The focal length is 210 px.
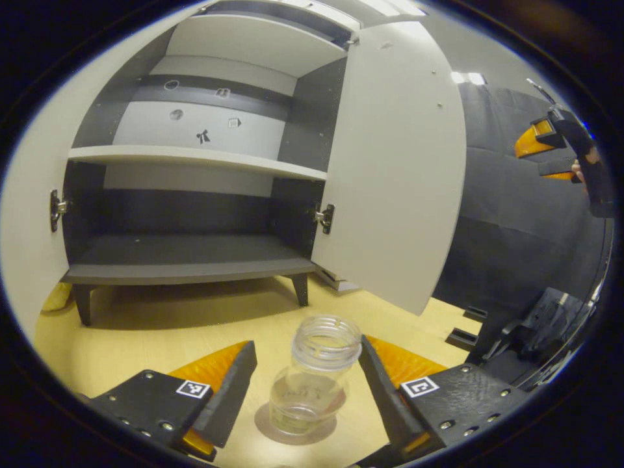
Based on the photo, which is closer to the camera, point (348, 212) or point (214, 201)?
point (348, 212)

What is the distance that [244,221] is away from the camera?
0.58 m

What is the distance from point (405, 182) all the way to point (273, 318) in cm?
38.2

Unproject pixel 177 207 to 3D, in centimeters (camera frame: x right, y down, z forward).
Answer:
(-35.1, -8.2, 45.7)

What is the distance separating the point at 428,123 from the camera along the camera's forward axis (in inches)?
9.26

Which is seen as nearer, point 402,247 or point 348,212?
point 402,247

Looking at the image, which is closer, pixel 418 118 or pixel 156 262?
pixel 418 118

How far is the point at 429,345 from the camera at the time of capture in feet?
1.16

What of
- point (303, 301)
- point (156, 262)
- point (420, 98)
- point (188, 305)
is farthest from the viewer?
point (303, 301)

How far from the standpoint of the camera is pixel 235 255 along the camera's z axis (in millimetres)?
402

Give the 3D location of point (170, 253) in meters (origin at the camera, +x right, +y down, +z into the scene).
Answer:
(-0.276, 0.043, 0.337)

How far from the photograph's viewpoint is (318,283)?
1.994 feet

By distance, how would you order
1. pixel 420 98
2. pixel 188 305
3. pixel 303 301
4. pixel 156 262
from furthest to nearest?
pixel 303 301 > pixel 188 305 > pixel 156 262 > pixel 420 98

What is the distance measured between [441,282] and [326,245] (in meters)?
1.07

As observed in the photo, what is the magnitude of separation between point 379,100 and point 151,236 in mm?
600

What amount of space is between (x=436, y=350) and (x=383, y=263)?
0.969 ft

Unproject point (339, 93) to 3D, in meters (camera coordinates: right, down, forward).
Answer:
(0.071, -0.379, 0.383)

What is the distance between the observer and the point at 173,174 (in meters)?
0.42

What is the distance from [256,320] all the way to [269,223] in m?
0.33

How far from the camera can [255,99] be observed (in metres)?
0.49

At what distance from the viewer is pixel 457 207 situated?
0.22 meters

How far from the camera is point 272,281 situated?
562mm

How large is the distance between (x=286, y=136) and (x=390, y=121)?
1.226ft
